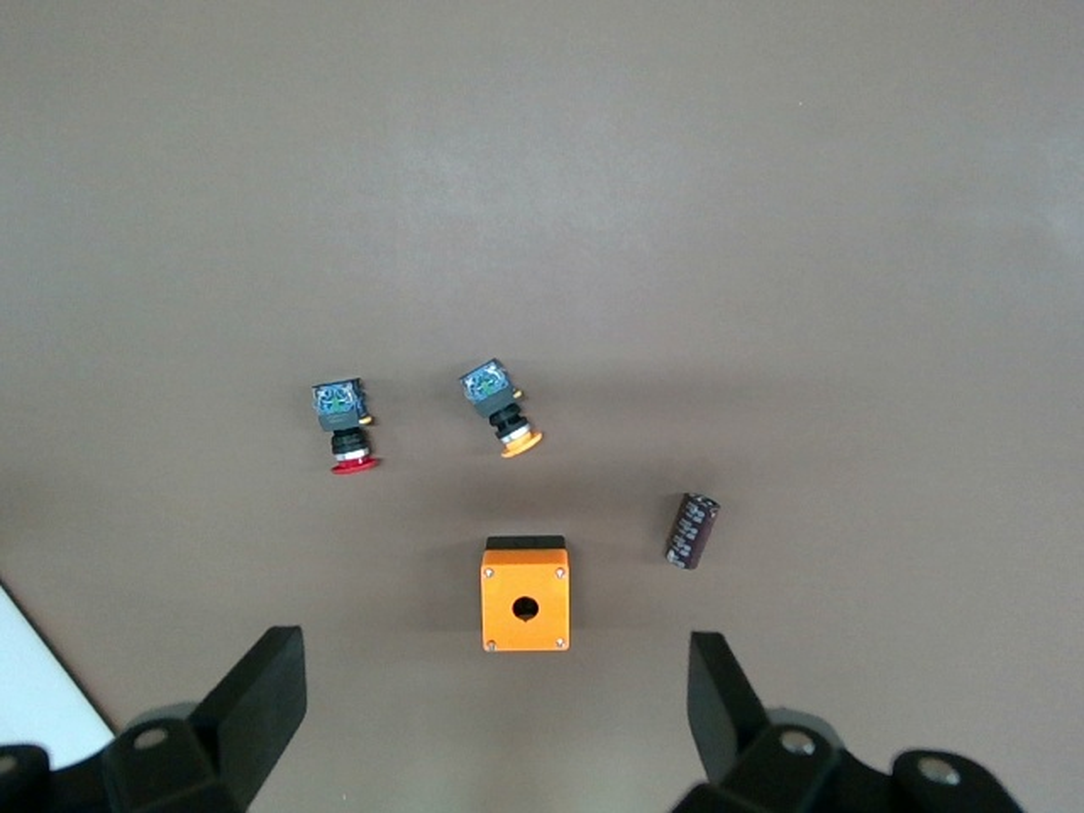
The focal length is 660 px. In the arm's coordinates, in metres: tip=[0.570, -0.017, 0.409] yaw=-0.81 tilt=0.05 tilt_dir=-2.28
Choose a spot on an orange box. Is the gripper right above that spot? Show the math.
Orange box: pixel (525, 575)
Spot straight below the gripper: (526, 399)
Offset right in the image: about -0.002 m
Offset up in the image: about -0.139 m
Image right, in the arm's axes = (cos(yaw), sin(yaw)) = (cos(-0.81), sin(-0.81)) = (0.689, -0.724)
Image up, in the arm's axes = (-sin(yaw), cos(yaw)) = (0.724, 0.689)
Move = offset right * image right + offset up * image up = -0.002 * (0.689, -0.724) + (-0.139) * (0.724, 0.689) = (-0.102, -0.094) m
Goal = tip + move = (0.570, -0.017) + (-0.102, -0.094) = (0.468, -0.111) m
Length of the move = sqrt((-0.102)^2 + (-0.094)^2) = 0.139 m
Lined up (within 0.02 m)? 0.139 >= 0.02, so no
